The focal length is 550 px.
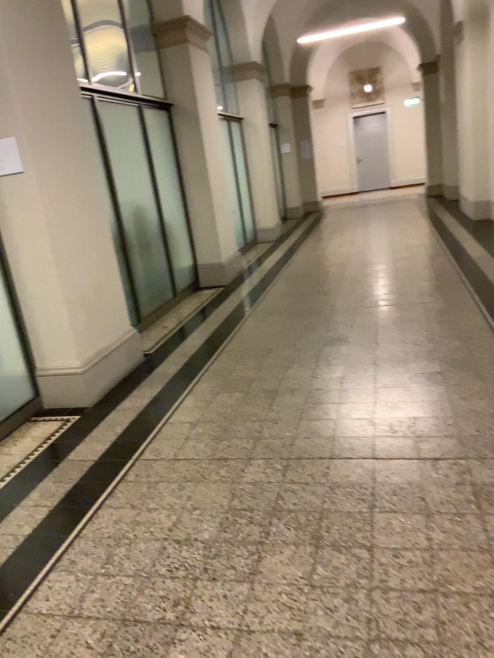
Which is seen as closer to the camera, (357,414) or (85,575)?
(85,575)

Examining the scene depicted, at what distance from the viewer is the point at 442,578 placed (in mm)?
1802

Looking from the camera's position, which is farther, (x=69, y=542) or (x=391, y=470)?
(x=391, y=470)

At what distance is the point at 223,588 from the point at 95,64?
4.24m

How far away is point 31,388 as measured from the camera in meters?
3.75

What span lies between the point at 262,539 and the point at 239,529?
12 centimetres

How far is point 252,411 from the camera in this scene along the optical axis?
3236 mm

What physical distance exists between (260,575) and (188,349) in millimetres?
2699

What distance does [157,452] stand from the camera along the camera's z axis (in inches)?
115

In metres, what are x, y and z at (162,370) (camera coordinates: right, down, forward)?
(-0.63, 0.36, 4.12)

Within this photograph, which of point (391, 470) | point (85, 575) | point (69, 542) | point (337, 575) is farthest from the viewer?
point (391, 470)

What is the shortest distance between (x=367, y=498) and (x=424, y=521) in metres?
0.26

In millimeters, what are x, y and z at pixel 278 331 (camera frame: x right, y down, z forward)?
(272, 83, 4656)

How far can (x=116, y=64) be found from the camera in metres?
4.89

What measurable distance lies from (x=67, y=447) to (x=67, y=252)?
4.08 feet

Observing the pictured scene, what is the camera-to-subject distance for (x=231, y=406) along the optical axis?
11.0 feet

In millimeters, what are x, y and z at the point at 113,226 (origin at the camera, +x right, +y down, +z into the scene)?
(-992, -716, 4098)

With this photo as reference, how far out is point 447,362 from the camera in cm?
354

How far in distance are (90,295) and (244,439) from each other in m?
1.60

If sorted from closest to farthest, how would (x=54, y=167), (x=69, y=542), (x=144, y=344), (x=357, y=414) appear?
(x=69, y=542) < (x=357, y=414) < (x=54, y=167) < (x=144, y=344)

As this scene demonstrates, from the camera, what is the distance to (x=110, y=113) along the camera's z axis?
4.86 meters

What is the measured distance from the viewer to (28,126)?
10.7 ft
